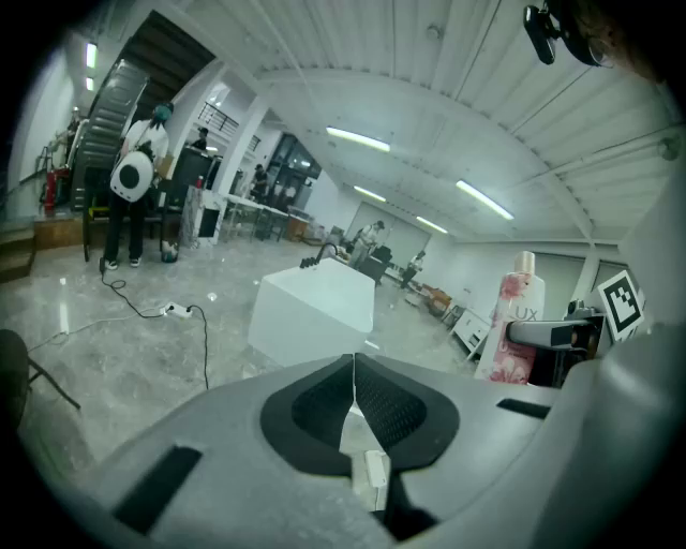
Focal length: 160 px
How far does the camera sit from the spot at pixel (402,256)? (in metres) Digits only. -> 5.3
How far does the camera sit from the spot at pixel (390,156)? (in metres) Digits only. -> 2.9
How far does the camera sit from the spot at pixel (405,325)? (in metres) Digits only. -> 2.8
How far does the camera sit from the spot at pixel (292,178)? (in metres) Digits only. -> 5.4
How far does the camera sit from the spot at pixel (218,165)? (in metres) Digits only. -> 2.2
How far does the camera sit from the spot at pixel (433,316)? (in metres) Digits only. -> 4.2
How far is the spot at pixel (403,183) from me, looking through this camera? (in metres) Digits only. -> 3.9
